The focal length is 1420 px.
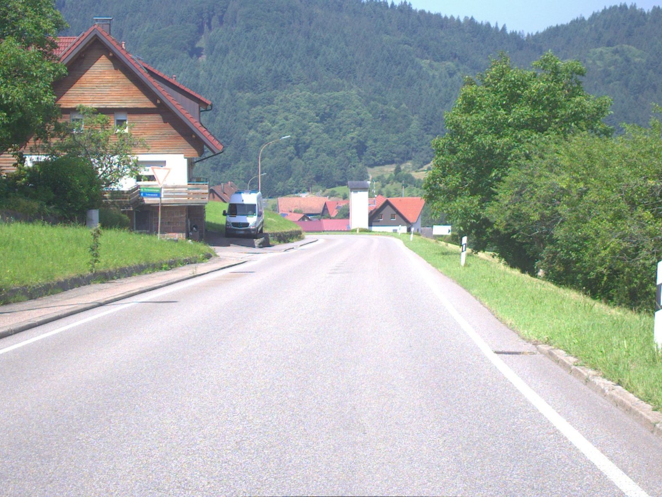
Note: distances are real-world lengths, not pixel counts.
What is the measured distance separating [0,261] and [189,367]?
1152 centimetres

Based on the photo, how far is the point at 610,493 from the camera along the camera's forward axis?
8.15m

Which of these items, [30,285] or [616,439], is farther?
[30,285]

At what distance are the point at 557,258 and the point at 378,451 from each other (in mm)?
40059

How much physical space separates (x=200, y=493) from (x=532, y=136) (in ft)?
157

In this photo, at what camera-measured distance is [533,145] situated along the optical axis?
180ft

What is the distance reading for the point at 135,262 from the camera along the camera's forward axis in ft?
123

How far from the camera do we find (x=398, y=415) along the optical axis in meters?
11.3

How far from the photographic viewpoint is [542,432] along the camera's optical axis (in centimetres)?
1042

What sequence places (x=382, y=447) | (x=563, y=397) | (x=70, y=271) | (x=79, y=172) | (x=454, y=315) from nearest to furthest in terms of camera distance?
(x=382, y=447)
(x=563, y=397)
(x=454, y=315)
(x=70, y=271)
(x=79, y=172)

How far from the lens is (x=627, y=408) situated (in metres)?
11.6

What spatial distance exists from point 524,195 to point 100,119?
23.6 m

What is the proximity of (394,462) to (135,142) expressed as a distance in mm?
59692

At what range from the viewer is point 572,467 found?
8.89 metres

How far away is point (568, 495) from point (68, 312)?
1631cm

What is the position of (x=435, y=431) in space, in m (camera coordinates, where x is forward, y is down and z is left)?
(10.45, 1.34, -0.77)

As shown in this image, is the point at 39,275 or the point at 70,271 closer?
the point at 39,275

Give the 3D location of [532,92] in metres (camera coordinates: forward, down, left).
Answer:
(57.47, -6.30, -8.18)

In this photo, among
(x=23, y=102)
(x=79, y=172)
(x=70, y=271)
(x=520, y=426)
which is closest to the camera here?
(x=520, y=426)

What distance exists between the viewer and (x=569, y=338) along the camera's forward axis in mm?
17004

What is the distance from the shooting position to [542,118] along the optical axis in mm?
55904

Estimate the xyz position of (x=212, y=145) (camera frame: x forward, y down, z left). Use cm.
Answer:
(7725, -559, 649)

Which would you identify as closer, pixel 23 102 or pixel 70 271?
pixel 70 271
